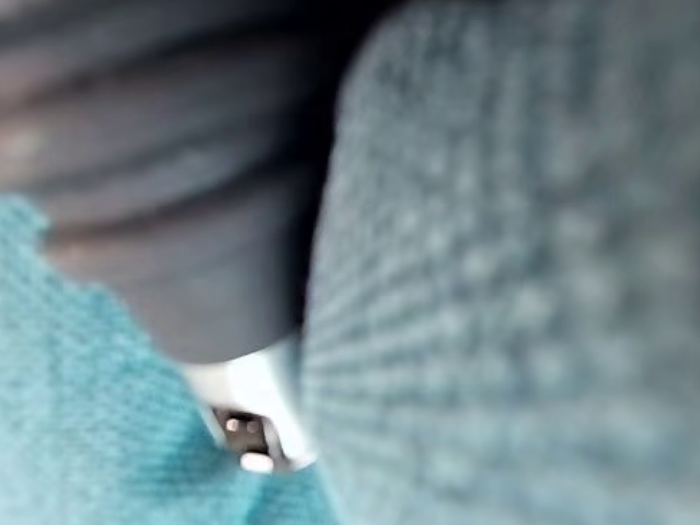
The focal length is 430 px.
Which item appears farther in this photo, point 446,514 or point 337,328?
point 337,328

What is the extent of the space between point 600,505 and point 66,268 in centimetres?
8.9

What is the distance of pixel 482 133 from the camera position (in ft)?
0.160

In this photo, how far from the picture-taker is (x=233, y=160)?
67mm

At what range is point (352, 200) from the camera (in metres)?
0.068

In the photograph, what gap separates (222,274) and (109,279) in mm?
22

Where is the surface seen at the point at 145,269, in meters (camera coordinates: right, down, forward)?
(-0.038, 0.001, 0.078)

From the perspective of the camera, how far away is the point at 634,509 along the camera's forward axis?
34 millimetres

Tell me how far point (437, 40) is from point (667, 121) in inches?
1.41

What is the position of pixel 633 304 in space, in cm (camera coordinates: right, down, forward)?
(2.3, 0.4, 3.7)

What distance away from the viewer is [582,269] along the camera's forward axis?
0.125 feet

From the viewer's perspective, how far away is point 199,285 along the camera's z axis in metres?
0.081

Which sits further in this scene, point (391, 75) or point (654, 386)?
point (391, 75)

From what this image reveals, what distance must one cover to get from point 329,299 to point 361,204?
1.7cm

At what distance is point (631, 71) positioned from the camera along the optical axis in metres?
0.038

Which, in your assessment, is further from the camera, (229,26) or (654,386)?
(229,26)

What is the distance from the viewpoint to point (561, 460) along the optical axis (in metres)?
0.038

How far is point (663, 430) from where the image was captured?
0.098 feet

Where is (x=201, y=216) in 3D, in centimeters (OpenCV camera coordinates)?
(-2.8, -0.9, 8.1)

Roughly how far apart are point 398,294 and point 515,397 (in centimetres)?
2.1

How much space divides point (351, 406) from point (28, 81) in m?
0.067
